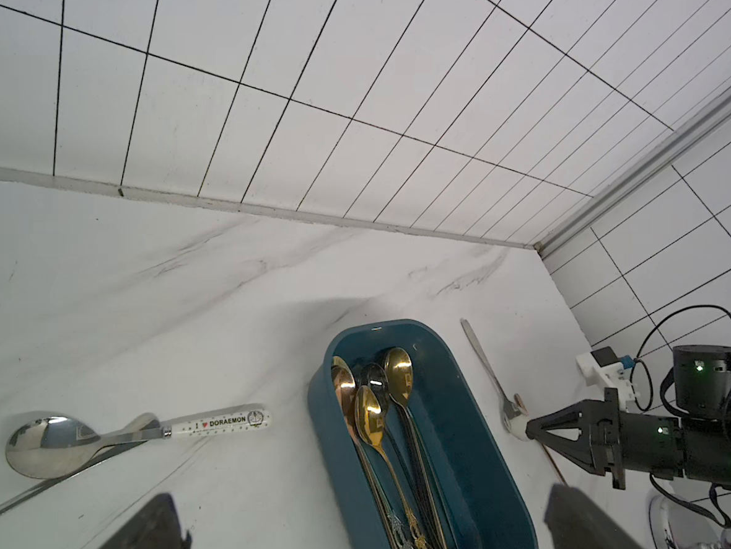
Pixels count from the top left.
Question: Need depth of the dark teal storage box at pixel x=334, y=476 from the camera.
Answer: 37 cm.

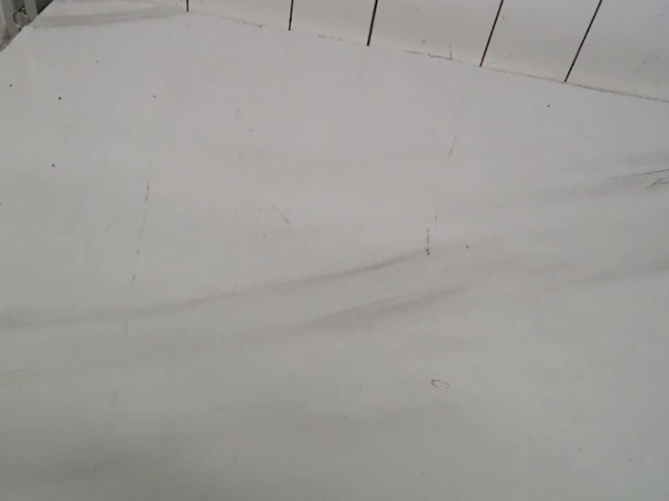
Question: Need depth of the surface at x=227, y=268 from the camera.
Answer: 26 cm.

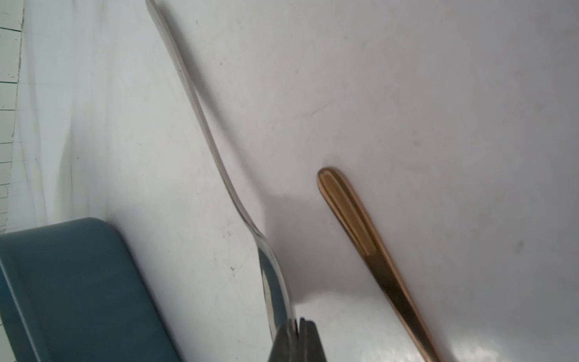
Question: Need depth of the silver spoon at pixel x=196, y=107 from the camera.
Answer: 13 cm.

